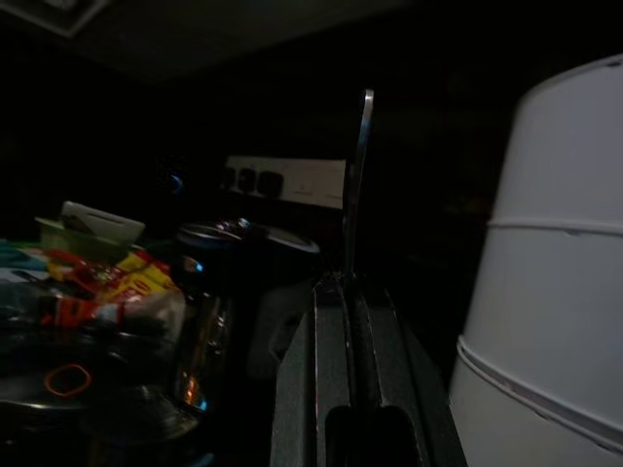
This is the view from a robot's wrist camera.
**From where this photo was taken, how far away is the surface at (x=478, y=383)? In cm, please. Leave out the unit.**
27.2

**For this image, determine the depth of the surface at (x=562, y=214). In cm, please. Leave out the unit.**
24.5

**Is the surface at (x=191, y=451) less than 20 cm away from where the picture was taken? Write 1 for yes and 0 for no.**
0

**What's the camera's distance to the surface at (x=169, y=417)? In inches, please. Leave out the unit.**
16.7

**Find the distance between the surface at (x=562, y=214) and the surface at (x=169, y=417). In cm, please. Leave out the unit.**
41.6

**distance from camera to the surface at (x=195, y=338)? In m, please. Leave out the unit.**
0.432

